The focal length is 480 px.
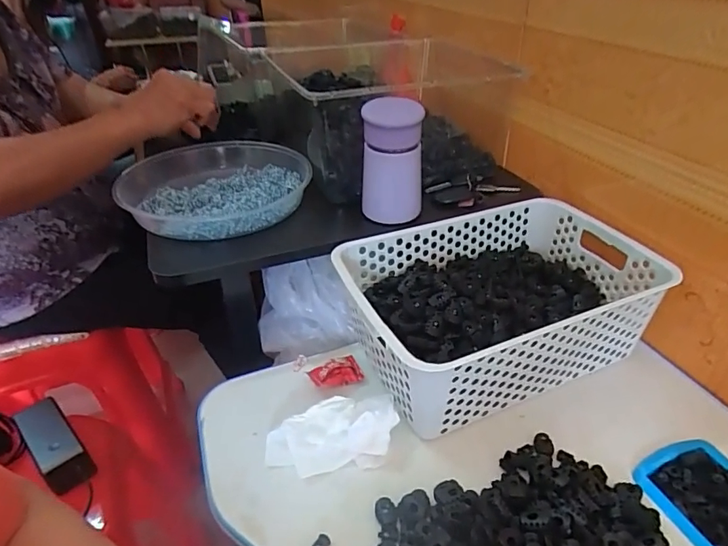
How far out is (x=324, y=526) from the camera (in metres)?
0.388

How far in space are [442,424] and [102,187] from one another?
833 mm

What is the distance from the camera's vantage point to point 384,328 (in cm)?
40.8

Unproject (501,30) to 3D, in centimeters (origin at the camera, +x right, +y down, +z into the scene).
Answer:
(22.7, -40.0, 78.3)

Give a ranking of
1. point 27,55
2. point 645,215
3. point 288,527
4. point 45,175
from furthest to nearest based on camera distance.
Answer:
point 27,55, point 45,175, point 645,215, point 288,527

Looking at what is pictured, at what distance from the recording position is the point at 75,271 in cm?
84.5

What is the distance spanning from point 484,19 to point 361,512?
0.775m

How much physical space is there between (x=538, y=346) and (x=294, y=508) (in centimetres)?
24.9

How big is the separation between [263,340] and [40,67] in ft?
2.578

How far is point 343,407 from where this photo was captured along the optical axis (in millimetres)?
461

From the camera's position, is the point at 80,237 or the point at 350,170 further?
the point at 80,237

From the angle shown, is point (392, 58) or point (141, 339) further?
point (141, 339)

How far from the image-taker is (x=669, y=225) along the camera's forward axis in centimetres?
49.0

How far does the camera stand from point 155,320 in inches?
36.25

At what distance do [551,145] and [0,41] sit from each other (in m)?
0.951

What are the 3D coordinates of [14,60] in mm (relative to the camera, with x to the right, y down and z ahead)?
(-611, -373, 882)

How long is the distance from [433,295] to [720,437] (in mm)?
300

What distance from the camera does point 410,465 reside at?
0.427 metres

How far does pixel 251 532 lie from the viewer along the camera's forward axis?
388mm

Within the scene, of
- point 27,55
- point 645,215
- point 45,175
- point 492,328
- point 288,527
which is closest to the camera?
point 288,527

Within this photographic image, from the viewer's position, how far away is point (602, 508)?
14.20 inches

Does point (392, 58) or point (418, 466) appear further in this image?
point (392, 58)

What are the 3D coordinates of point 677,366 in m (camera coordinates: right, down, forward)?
(0.343, 0.102, 0.507)
